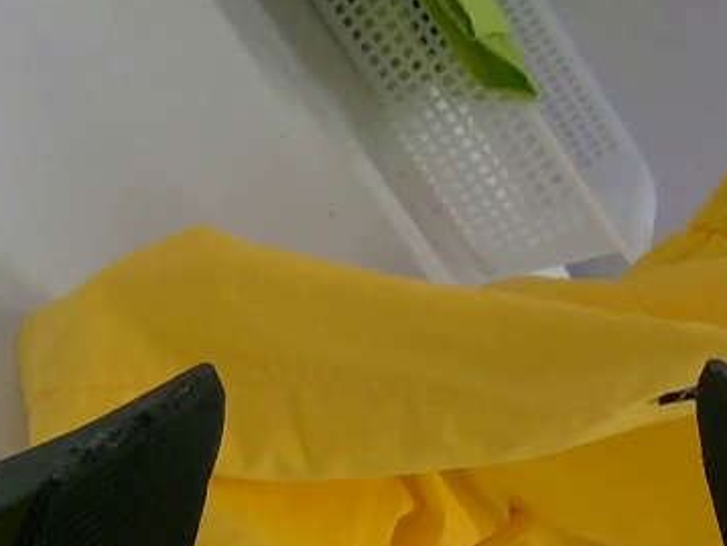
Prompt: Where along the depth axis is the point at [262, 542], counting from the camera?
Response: 10.0 inches

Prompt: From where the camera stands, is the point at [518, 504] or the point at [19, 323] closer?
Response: the point at [19, 323]

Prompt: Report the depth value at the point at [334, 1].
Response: 22.0 inches

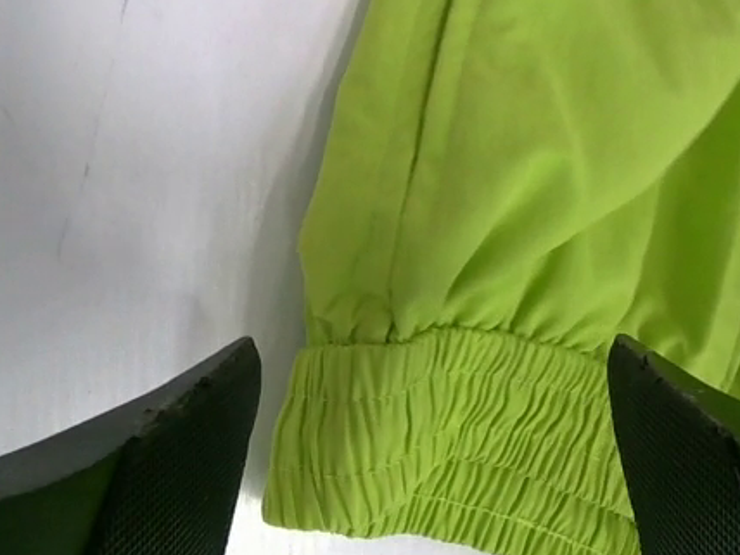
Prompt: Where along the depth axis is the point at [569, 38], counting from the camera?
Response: 8.3 inches

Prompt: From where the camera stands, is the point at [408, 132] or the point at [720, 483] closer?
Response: the point at [720, 483]

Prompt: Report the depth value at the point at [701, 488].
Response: 3.6 inches

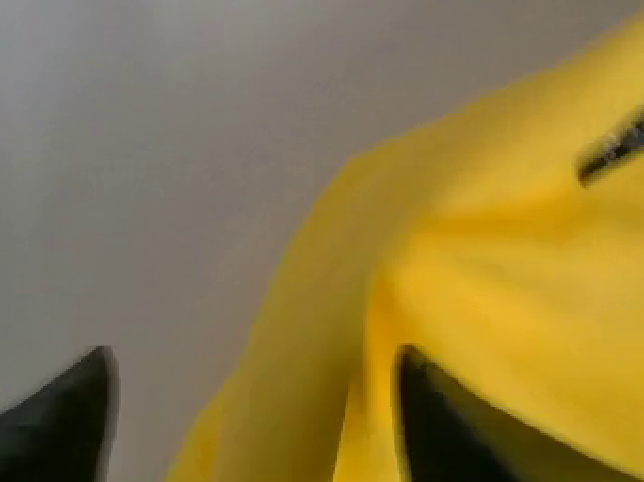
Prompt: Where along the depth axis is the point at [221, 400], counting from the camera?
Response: 10.4 inches

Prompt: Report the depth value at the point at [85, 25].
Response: 10.4 inches

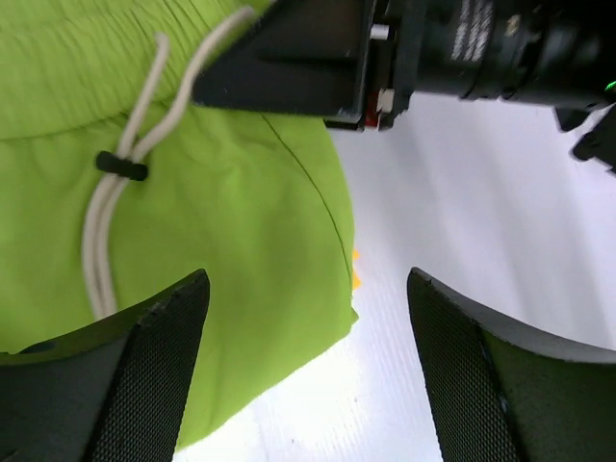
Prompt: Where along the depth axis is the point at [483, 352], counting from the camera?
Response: 3.3 inches

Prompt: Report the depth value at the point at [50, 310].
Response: 7.5 inches

